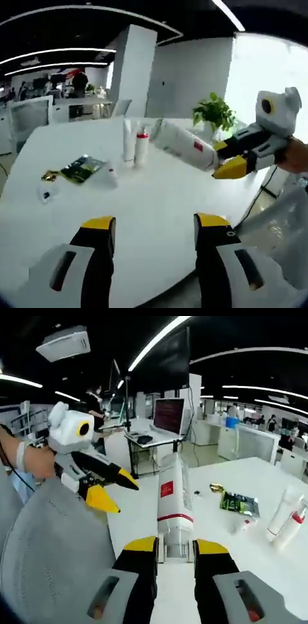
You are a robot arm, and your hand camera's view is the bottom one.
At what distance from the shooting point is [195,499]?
471 millimetres

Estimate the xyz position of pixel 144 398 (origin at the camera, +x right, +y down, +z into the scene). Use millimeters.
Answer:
(-449, -2778, 4819)

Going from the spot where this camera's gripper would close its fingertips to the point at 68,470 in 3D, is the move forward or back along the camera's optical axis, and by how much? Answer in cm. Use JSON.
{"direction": "forward", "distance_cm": 5.1}

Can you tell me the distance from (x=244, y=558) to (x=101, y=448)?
1879 mm

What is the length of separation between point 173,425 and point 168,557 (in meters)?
0.783

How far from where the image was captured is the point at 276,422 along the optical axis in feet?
11.157

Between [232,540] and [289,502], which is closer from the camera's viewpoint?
[289,502]

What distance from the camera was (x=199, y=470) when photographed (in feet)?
2.242

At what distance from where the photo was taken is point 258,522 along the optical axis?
12.79 inches

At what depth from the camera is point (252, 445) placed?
0.977m

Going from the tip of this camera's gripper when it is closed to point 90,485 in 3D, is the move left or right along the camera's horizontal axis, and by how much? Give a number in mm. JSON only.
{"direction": "left", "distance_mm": 119}

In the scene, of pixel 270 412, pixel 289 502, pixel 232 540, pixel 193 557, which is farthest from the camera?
pixel 270 412

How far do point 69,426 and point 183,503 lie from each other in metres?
0.186

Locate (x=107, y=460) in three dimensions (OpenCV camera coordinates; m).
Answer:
(-0.088, -0.019, 0.246)

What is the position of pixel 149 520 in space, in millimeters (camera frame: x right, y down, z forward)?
(-17, 152, 392)

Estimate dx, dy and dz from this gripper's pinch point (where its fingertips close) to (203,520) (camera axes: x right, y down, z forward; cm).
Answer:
(11.8, 9.2, 25.2)

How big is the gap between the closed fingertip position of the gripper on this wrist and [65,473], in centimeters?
17.6

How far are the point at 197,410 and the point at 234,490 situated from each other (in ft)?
12.603

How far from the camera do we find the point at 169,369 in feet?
1.944

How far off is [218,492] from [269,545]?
0.299 m

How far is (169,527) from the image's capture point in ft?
0.343

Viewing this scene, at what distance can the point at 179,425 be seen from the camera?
738 millimetres

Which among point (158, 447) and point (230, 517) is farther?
point (158, 447)

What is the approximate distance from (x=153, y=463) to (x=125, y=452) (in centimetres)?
61.5

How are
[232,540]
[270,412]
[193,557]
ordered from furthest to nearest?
[270,412]
[232,540]
[193,557]

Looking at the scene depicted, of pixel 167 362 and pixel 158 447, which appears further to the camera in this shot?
pixel 158 447

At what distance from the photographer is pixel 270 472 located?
647 millimetres
